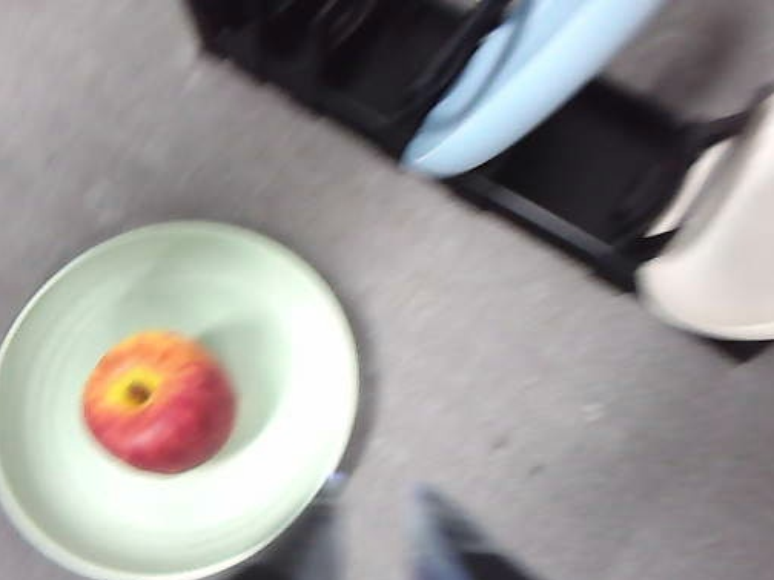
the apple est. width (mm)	72
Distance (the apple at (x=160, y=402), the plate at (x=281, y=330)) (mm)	99
